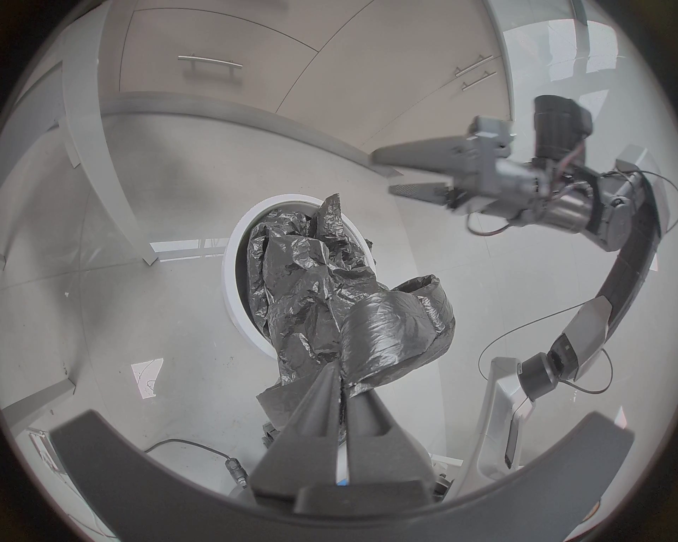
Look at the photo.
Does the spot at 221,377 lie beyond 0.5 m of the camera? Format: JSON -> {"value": false}
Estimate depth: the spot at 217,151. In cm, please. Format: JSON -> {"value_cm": 40.3}
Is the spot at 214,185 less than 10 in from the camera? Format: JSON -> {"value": false}
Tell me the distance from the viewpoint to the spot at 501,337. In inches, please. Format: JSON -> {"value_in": 26.7}
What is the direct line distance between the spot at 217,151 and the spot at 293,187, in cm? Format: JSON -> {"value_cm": 26.2}
